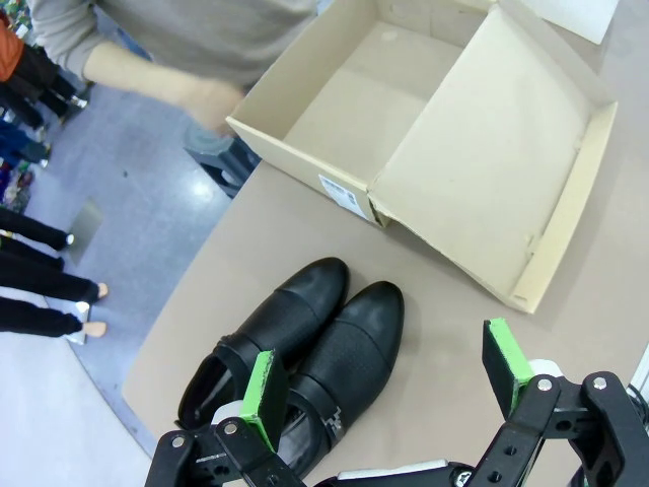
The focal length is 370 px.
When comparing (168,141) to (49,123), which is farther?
(49,123)

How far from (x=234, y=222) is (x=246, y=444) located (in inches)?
18.51

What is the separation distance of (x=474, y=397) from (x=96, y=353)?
6.627 ft

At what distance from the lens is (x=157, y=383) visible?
49.9 cm

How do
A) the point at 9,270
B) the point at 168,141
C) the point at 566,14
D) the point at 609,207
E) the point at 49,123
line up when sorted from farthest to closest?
the point at 49,123 → the point at 168,141 → the point at 9,270 → the point at 566,14 → the point at 609,207

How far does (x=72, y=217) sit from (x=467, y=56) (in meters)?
2.572

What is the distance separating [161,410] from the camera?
48.6 cm

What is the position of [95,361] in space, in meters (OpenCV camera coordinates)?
(-1.300, 0.624, 1.706)

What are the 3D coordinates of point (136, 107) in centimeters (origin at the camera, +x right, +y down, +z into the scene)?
(-132.7, -98.6, 217.3)

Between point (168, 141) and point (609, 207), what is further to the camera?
point (168, 141)

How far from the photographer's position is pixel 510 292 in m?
0.396

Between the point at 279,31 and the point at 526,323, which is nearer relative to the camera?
the point at 526,323

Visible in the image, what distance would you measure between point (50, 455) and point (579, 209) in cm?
283.0

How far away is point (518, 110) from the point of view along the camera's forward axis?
0.378m

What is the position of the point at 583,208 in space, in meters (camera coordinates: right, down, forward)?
(0.299, -0.049, 0.358)

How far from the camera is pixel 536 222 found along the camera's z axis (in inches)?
15.69

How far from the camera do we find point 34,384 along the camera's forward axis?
1.806 meters

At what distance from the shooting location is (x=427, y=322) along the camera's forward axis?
419mm

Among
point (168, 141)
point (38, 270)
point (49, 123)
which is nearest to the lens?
point (38, 270)

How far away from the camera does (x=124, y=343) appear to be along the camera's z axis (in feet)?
5.482

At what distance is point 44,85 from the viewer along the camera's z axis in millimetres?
2108

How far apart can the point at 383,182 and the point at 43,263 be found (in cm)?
243.2

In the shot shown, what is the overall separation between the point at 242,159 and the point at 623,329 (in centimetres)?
124.2
